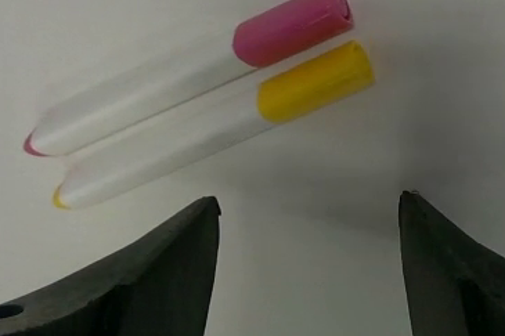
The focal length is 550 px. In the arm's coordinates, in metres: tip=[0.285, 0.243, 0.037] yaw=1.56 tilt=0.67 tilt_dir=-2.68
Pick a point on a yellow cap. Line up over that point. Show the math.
Yellow cap: at (339, 73)
Where the gripper would land: (320, 195)
Gap right in the image ≈ 0.010 m
Gap up in the image ≈ 0.037 m
Image right, in the arm's axes = (cos(yaw), sin(yaw)) = (cos(1.56), sin(1.56)) = (0.011, 1.000)
Image up, in the arm's axes = (-sin(yaw), cos(yaw)) = (-1.000, 0.011)
Move = gap right * image right + gap up * image up = 0.010 * (0.011, 1.000) + 0.037 * (-1.000, 0.011) = (-0.037, 0.010) m
New position = tip + move = (0.285, 0.243) + (-0.037, 0.010) = (0.248, 0.253) m
Length of the move = sqrt((-0.037)^2 + 0.010^2) = 0.038 m
Lined up before moving (within 0.02 m)? 0.038 >= 0.02, so no
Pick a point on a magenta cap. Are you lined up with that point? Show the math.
Magenta cap: at (314, 15)
Where the gripper would land: (320, 195)
Gap right in the image ≈ 0.003 m
Gap up in the image ≈ 0.051 m
Image right, in the arm's axes = (cos(yaw), sin(yaw)) = (cos(1.56), sin(1.56)) = (0.011, 1.000)
Image up, in the arm's axes = (-sin(yaw), cos(yaw)) = (-1.000, 0.011)
Move = gap right * image right + gap up * image up = 0.003 * (0.011, 1.000) + 0.051 * (-1.000, 0.011) = (-0.051, 0.004) m
New position = tip + move = (0.285, 0.243) + (-0.051, 0.004) = (0.234, 0.247) m
Length of the move = sqrt((-0.051)^2 + 0.004^2) = 0.051 m
Lined up (within 0.02 m)? 0.051 >= 0.02, so no
